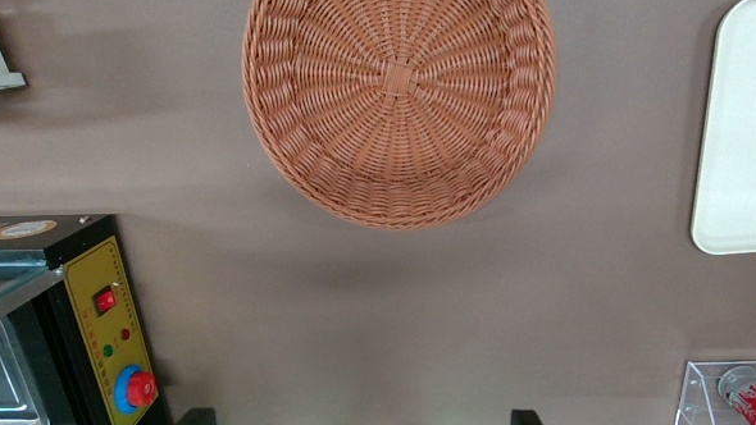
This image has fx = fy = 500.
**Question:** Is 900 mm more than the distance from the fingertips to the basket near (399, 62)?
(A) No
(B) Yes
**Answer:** (B)

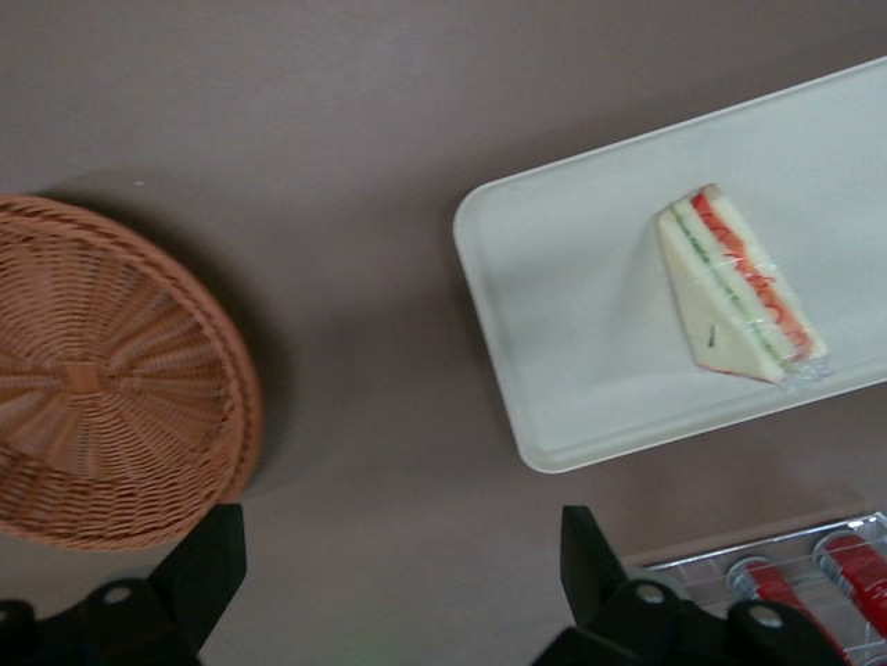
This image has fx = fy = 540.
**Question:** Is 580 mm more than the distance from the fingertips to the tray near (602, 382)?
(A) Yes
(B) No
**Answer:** (A)

